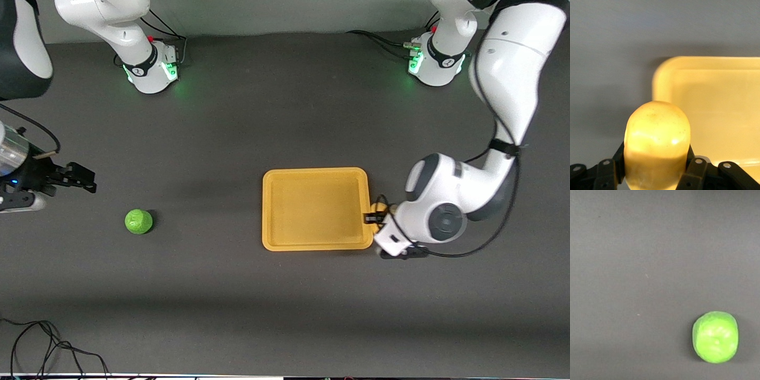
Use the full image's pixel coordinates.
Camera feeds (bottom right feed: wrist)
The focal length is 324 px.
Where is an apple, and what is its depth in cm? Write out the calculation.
Position in the image: (715, 337)
Opposite edges: (715, 311), (715, 363)
Apparent span = 363 - 311 = 52 px
True span ≈ 7.6 cm
Distance from the camera = focal length × true span / apparent span = 324 × 7.6 / 52 = 47.4 cm
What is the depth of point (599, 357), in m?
0.53
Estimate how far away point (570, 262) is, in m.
0.51
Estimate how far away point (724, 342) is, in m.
0.45
